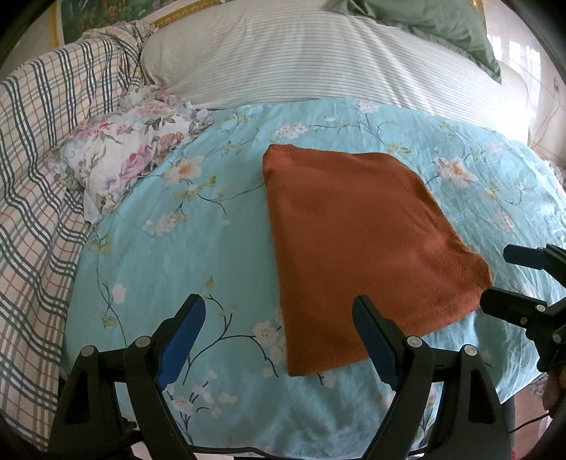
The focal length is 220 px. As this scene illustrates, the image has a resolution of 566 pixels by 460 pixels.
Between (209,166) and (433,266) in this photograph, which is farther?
(209,166)

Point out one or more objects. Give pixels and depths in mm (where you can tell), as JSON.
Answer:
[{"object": "light-blue floral bedspread", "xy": [176, 255], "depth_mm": 283}, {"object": "floral pillow", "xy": [130, 155], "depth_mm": 400}, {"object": "plaid quilt", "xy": [38, 170]}, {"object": "green cushion", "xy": [435, 25]}, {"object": "rust-orange knitted garment", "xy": [357, 241], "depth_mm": 220}, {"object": "striped white pillow", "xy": [318, 59], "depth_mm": 428}]

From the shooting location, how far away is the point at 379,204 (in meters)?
0.252

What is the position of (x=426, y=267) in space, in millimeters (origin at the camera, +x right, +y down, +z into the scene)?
(155, 30, 192)

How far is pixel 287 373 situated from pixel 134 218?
1.193 ft

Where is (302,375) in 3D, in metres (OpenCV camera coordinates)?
(0.019, 0.114, 0.157)

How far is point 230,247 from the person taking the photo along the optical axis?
0.281 m

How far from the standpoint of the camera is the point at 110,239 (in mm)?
317

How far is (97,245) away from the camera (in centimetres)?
31.0

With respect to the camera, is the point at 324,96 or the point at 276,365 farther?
the point at 324,96

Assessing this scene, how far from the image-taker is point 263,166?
0.331 meters

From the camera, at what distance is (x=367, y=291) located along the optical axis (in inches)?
7.27

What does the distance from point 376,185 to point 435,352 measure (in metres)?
0.254

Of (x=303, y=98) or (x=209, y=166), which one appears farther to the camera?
(x=303, y=98)

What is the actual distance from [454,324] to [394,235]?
0.425 ft

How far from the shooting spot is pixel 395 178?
11.06 inches

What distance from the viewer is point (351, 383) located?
159mm

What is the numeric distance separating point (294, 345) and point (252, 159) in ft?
1.137
